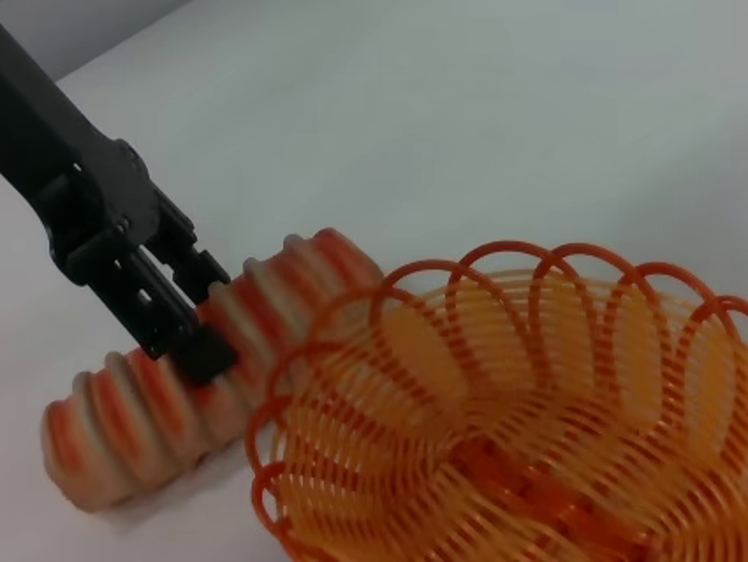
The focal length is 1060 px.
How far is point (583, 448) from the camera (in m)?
0.35
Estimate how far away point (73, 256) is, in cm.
40.1
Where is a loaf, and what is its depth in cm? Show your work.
Pixel: (120, 428)
Edge pixels: (51, 480), (374, 265)
Apparent size = sqrt((374 - 51)^2 + (480 - 265)^2) = 388 px
Actual size: about 15.4 cm
Distance = focal length * actual size / apparent size = 1060 * 15.4 / 388 = 42.1 cm
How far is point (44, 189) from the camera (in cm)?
39.9
